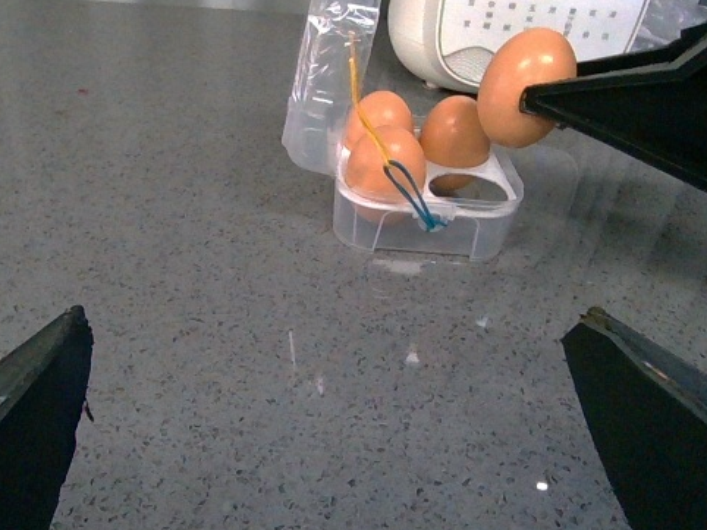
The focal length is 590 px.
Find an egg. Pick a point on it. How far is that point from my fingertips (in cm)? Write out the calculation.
Where the fingertips would meet: pixel (327, 329), depth ≈ 10.2 cm
Egg: pixel (536, 56), depth ≈ 27.3 cm
Ahead = object depth − fingertip depth = 27.3 − 10.2 = 17.1 cm
Right of the fingertips ≈ 11.3 cm
Down from the fingertips ≈ -9.1 cm
Straight-line distance = √(ahead² + right² + down²) = √(17.1² + 11.3² + (-9.1)²) = 22.4 cm
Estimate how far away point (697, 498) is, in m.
0.075
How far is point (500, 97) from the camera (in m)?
0.285
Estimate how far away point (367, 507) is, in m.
0.197
